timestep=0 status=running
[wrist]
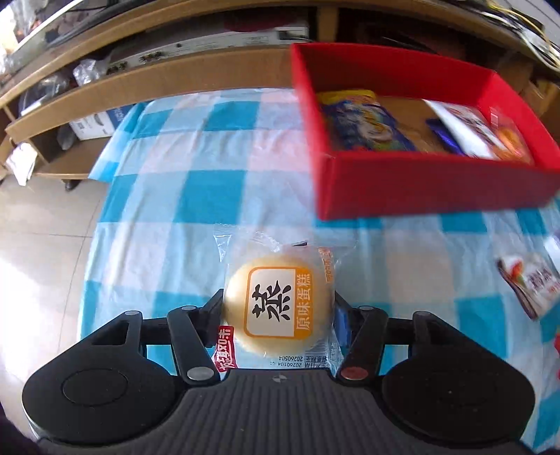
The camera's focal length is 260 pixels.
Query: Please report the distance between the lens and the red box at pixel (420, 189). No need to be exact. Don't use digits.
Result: sixteen centimetres
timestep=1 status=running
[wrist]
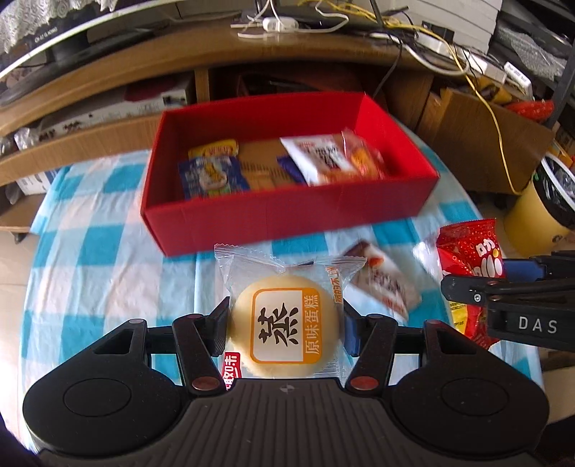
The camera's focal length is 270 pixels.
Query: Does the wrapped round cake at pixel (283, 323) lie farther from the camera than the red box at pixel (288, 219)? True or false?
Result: false
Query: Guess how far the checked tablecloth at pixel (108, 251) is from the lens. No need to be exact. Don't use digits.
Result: twenty-four centimetres
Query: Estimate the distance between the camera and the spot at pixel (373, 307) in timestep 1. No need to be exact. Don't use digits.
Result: twenty-three centimetres
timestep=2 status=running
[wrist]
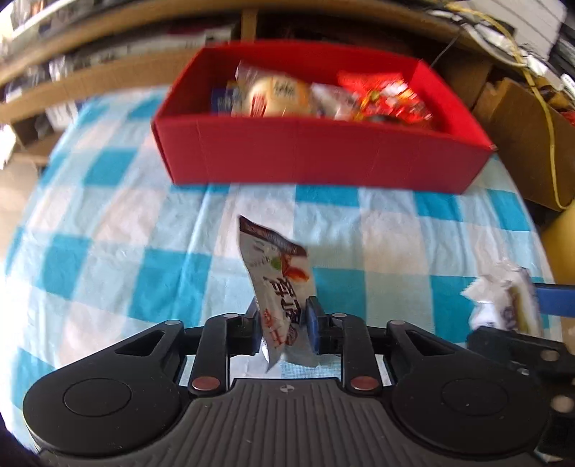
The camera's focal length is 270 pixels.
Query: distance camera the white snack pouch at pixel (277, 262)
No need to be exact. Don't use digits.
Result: fifteen centimetres
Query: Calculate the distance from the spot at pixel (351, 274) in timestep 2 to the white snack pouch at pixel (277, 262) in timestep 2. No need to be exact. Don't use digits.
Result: seven centimetres
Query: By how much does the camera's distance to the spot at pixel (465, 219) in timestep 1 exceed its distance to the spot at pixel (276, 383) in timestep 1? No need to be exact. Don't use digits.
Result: twenty-four centimetres
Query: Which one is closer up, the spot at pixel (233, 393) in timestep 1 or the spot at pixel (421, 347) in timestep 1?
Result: the spot at pixel (233, 393) in timestep 1
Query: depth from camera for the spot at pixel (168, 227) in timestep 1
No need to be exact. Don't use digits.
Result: twenty-one centimetres
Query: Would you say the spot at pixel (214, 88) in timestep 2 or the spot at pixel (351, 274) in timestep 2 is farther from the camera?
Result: the spot at pixel (214, 88) in timestep 2
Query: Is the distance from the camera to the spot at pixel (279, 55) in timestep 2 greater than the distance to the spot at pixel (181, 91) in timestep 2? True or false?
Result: true
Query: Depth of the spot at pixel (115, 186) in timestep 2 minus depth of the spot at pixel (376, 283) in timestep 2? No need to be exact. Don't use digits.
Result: three centimetres
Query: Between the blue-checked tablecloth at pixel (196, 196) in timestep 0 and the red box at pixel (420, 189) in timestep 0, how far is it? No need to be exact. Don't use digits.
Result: seventeen centimetres
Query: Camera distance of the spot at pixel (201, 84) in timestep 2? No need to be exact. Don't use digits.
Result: twenty-four centimetres
